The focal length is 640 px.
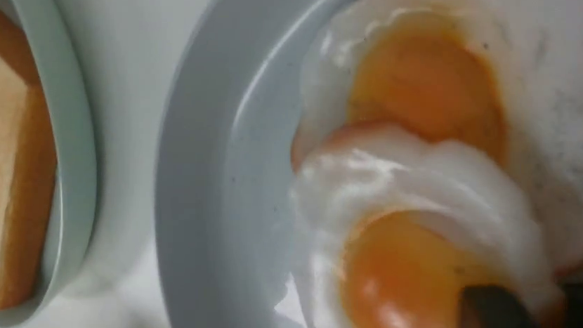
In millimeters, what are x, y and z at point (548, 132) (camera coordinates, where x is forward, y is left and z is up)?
(117, -47, 6)

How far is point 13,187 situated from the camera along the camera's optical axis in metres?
0.242

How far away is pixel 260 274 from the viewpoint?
188 mm

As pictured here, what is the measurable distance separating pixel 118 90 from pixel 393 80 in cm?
12.0

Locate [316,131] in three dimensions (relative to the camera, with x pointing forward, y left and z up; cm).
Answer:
(15.4, -0.6, 0.8)

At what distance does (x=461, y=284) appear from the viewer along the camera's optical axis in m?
0.120

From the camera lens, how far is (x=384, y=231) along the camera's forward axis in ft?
0.433

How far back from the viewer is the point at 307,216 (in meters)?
0.147

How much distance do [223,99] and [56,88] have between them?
0.249ft

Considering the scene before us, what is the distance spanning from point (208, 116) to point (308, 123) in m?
0.034

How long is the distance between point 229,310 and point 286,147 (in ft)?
0.195

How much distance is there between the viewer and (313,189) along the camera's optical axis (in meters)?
0.144

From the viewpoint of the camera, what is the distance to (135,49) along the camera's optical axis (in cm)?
21.1

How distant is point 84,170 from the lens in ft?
0.754

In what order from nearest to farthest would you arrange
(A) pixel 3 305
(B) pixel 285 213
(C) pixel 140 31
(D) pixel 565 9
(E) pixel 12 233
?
(D) pixel 565 9 < (B) pixel 285 213 < (C) pixel 140 31 < (E) pixel 12 233 < (A) pixel 3 305

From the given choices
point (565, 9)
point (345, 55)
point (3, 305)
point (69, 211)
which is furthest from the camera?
point (3, 305)

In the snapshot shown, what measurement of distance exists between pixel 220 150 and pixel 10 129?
0.098 metres

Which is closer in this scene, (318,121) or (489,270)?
(489,270)

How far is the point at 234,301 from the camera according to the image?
0.642ft

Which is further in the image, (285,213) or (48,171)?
(48,171)

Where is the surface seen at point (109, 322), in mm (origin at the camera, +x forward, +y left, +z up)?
(261, 75, -66)

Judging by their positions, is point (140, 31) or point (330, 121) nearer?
point (330, 121)

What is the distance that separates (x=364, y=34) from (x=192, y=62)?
48 mm
